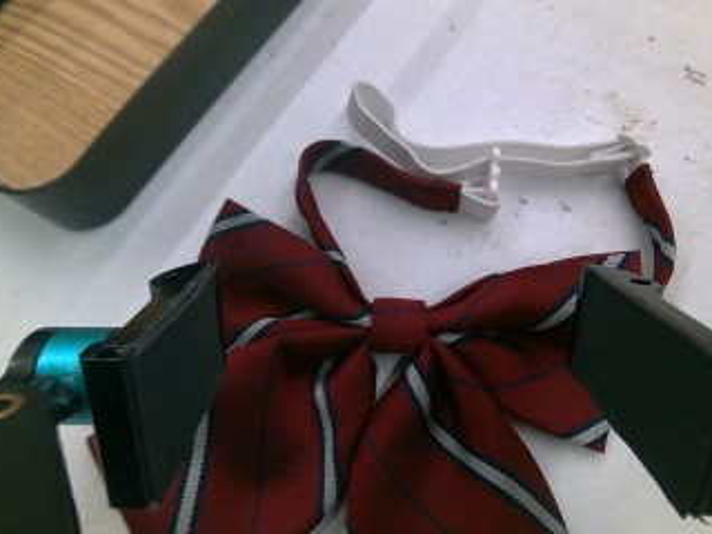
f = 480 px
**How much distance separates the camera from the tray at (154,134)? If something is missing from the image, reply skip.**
approximately 16.1 cm

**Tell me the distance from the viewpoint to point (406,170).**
approximately 15.6 cm

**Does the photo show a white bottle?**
no

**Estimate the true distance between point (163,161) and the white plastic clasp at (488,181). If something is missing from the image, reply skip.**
approximately 11.3 cm

